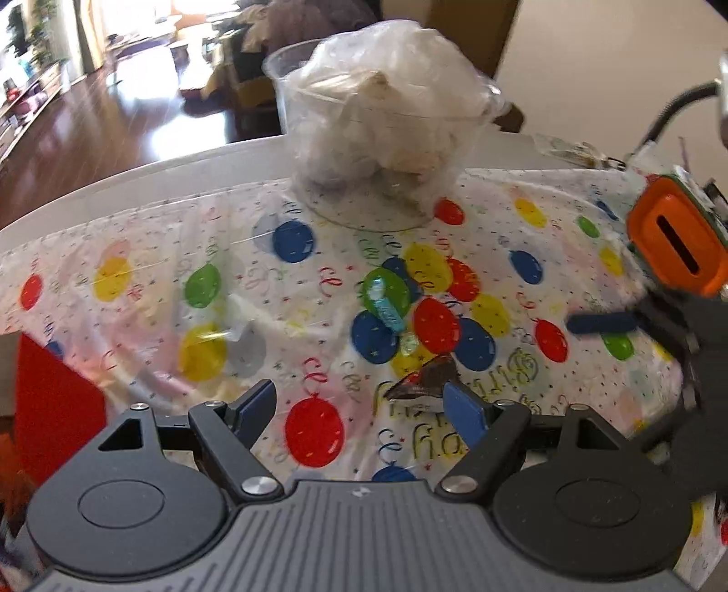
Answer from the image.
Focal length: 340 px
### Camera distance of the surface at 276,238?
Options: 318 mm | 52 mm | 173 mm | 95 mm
318 mm

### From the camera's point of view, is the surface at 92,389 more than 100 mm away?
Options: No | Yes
Yes

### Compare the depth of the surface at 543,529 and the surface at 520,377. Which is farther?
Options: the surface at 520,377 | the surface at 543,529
the surface at 520,377

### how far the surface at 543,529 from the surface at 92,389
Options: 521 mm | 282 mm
282 mm

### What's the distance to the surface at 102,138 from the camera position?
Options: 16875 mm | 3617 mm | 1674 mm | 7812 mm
1674 mm

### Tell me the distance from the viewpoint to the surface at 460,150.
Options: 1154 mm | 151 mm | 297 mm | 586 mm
297 mm

